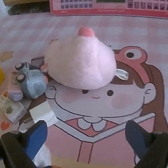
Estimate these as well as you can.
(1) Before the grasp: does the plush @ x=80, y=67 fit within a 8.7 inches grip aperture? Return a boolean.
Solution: true
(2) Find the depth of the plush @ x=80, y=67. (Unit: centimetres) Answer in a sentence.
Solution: The estimated depth of the plush @ x=80, y=67 from the camera is 22.3 centimetres.
